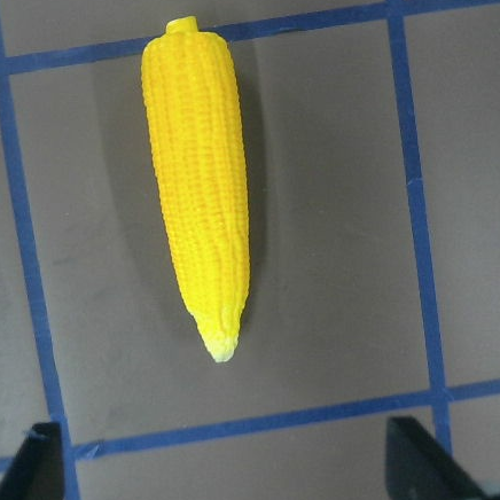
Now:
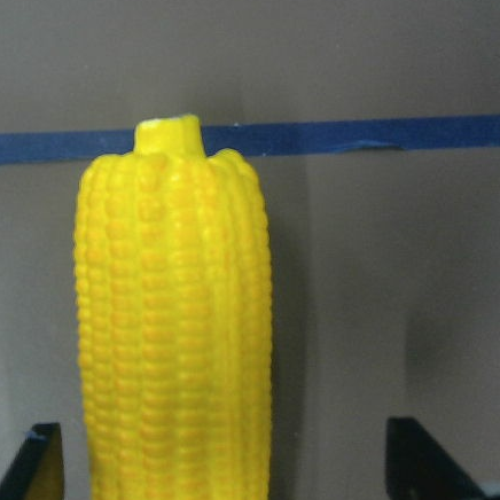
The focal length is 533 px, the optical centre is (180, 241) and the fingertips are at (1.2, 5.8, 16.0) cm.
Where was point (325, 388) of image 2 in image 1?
[276, 165]
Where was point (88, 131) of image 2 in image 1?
[139, 38]
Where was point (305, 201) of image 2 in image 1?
[255, 64]
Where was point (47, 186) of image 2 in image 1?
[121, 70]
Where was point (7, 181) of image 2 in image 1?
[100, 71]
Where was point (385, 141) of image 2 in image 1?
[294, 26]
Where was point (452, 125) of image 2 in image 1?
[328, 14]
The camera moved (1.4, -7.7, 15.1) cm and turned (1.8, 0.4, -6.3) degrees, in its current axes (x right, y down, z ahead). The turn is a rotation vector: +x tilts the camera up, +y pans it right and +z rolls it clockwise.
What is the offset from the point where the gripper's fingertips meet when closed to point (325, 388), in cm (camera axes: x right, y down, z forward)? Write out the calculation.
In image 1: (276, 165)
Lens distortion: small
With the camera's turn undone = (276, 165) rotated by (-1.8, -0.4, 6.3) degrees = (279, 193)
Disparity in y = 193 - 388 = -195 px
Pixels from centre = 193 - 241 = -48 px
Depth = (focal length · move down - pixels from centre · move ahead) / disparity = (533 · (-7.7) - (-48) · 15.1) / (-195) = (-4104.1 - (-724.8)) / (-195) = -3379.3 / (-195) = 17.3 cm
Right of the camera = (x - centre x) · depth / focal length = (325 - 180) · 17.3 / 533 = 4.7 cm
Down from the camera = (y - centre y) · depth / focal length = (388 - 241) · 17.3 / 533 = 4.8 cm
Offset = (right, down, depth) - fingertips = (4.7, 4.8, 17.3) - (1.2, 5.8, 16.0) = (3.5, -1.0, 1.3) cm
Between the fingers? maybe
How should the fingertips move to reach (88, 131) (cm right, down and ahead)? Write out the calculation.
In image 1: (139, 38)
Lens distortion: small
With the camera's turn undone = (139, 38) rotated by (-1.8, -0.4, 6.3) degrees = (157, 53)
Disparity in y = 53 - 131 = -78 px
Pixels from centre = 53 - 241 = -188 px
Depth = (focal length · move down - pixels from centre · move ahead) / disparity = (533 · (-7.7) - (-188) · 15.1) / (-78) = (-4104.1 - (-2838.8)) / (-78) = -1265.3 / (-78) = 16.2 cm
Right of the camera = (x - centre x) · depth / focal length = (88 - 180) · 16.2 / 533 = -2.8 cm
Down from the camera = (y - centre y) · depth / focal length = (131 - 241) · 16.2 / 533 = -3.3 cm
Offset = (right, down, depth) - fingertips = (-2.8, -3.3, 16.2) - (1.2, 5.8, 16.0) = (-4.0, -9.1, 0.2) cm
Between the fingers? no
